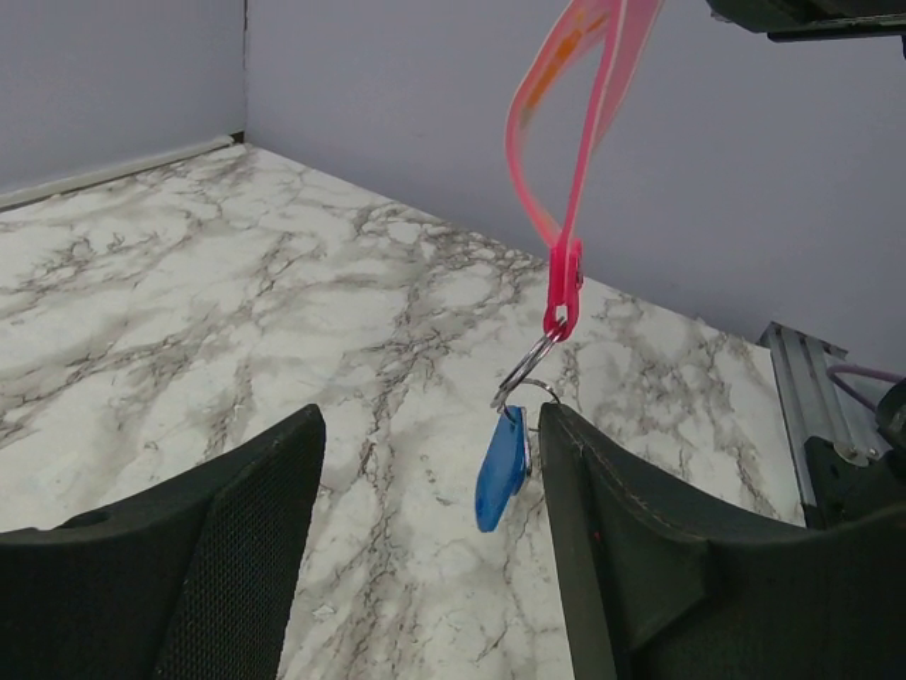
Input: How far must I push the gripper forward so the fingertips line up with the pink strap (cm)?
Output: roughly 3.1 cm
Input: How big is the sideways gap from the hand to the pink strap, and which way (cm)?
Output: right 3.7 cm
